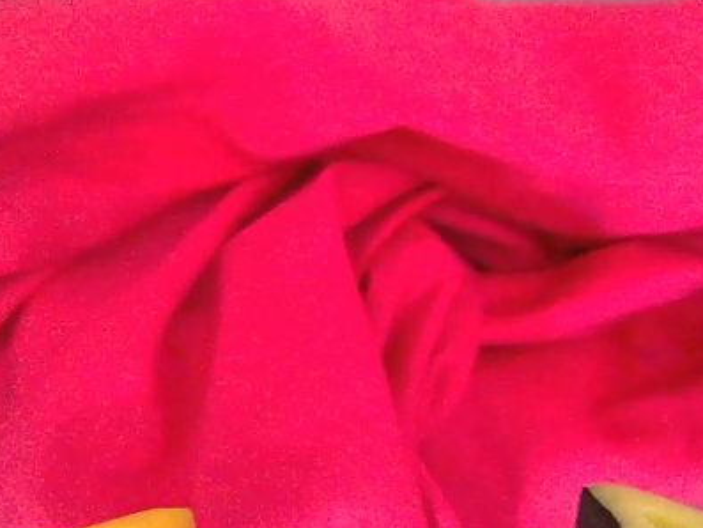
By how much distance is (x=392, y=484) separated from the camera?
15.6 cm

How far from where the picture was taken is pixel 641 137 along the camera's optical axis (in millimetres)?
173

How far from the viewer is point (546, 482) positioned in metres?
0.173

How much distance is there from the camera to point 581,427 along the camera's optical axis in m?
0.180

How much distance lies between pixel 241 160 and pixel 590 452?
11.7 cm

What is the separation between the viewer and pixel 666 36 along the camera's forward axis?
0.574 ft

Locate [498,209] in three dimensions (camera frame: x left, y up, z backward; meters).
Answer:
(-0.041, 0.015, -0.190)

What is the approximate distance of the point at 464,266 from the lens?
193 mm

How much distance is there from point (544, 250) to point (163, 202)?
105 millimetres

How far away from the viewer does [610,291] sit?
0.181m

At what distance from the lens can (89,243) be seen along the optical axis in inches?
7.08

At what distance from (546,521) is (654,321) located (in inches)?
2.54

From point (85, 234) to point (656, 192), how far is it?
0.481 ft

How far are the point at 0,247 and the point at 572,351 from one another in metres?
0.153

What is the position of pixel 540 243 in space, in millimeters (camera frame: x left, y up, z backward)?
(-54, 6, -195)

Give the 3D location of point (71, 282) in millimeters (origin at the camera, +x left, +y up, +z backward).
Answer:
(70, -5, -177)

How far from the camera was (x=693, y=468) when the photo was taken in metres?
0.173

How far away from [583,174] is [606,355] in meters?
0.053
